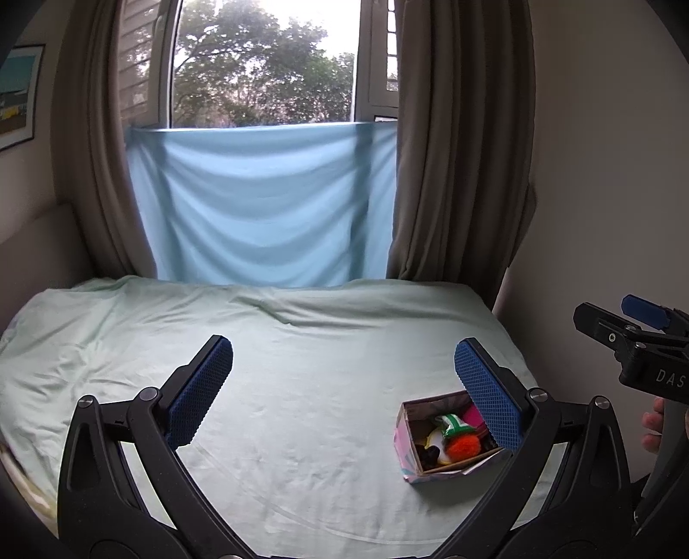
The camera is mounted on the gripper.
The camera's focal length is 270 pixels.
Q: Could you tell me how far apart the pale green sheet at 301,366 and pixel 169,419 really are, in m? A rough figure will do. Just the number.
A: 0.68
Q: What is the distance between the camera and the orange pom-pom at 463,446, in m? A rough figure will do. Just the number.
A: 0.41
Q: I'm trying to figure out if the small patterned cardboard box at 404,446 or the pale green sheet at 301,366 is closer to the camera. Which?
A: small patterned cardboard box
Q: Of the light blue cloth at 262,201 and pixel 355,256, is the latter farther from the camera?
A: yes
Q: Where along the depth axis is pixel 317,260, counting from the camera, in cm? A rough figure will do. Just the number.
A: 121
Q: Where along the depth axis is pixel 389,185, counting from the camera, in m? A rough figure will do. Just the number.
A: 1.07
